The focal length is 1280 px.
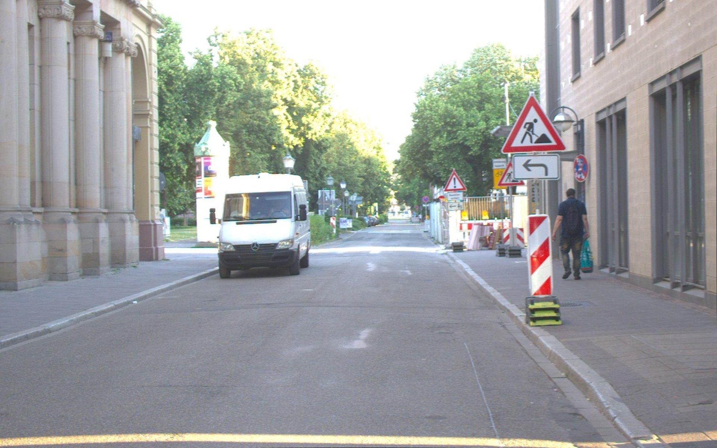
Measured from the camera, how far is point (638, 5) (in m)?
23.0

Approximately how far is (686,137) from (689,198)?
1.57 meters

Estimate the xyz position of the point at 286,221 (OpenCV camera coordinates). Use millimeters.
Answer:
(-1634, 55, 30238)

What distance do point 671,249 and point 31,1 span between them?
502 inches

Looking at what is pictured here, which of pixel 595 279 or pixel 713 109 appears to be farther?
pixel 595 279

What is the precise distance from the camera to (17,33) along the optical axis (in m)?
23.7

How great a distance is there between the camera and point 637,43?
2325 centimetres

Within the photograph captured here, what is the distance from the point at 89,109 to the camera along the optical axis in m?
30.1

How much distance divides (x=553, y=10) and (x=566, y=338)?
2408 cm

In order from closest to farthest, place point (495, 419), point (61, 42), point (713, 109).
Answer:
point (495, 419) → point (713, 109) → point (61, 42)

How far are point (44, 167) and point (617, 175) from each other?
12.1 metres

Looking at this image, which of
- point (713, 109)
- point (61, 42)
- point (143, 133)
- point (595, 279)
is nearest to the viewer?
point (713, 109)

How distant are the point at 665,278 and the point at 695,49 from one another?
14.0 feet

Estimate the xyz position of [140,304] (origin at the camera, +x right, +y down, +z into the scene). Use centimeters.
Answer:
(-379, 147, 2249)

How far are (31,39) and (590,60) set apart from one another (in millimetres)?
13305

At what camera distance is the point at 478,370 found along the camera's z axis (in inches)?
489

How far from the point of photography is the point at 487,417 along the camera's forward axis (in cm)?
962

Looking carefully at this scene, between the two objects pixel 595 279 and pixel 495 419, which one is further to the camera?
pixel 595 279

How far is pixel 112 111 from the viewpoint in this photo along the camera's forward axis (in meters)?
32.6

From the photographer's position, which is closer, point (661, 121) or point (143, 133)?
point (661, 121)

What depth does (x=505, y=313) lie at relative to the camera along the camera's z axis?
19212 millimetres

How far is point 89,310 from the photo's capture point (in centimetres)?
2011

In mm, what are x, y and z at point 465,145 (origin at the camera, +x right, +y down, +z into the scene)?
(6811, -4573, 79888)
